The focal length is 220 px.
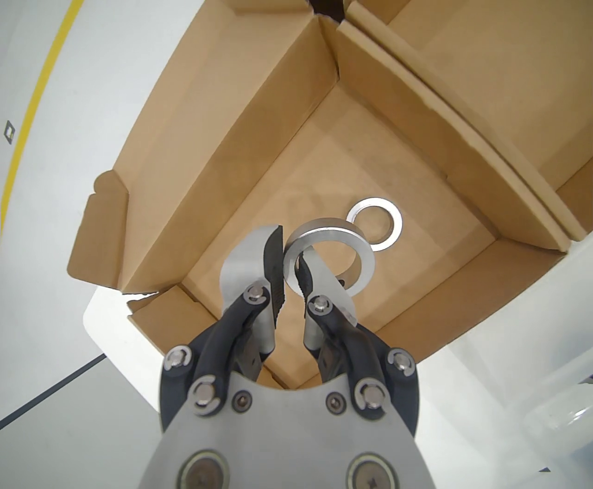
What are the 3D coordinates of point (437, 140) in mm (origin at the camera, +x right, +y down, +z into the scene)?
(107, -77, 154)

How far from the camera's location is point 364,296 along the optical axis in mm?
230

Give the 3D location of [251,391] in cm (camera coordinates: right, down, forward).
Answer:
(-1.0, 4.0, 6.1)

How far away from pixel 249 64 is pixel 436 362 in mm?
332

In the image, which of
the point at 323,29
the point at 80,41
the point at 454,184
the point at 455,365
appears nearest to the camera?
the point at 323,29

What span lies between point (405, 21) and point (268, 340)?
0.271 metres

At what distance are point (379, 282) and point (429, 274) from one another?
0.152 ft

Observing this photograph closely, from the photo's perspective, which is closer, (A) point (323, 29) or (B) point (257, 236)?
(B) point (257, 236)

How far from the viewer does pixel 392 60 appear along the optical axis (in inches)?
5.12

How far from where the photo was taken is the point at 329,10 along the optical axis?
14.1 centimetres

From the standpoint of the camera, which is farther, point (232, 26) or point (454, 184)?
point (232, 26)

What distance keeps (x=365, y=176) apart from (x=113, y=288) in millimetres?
291

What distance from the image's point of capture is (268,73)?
0.502 ft

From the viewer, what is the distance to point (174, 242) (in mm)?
227

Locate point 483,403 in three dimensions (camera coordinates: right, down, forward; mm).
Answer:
(214, 170, 223)

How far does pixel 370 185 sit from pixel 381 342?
0.163 meters

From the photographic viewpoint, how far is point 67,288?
144.3 cm

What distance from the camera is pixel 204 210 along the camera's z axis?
219 mm

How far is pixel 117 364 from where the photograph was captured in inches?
14.46

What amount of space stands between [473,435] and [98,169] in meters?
1.722

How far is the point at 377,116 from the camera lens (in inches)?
7.60

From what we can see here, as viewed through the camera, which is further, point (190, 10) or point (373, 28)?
point (190, 10)

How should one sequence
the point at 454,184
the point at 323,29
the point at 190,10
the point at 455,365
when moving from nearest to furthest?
1. the point at 323,29
2. the point at 454,184
3. the point at 455,365
4. the point at 190,10
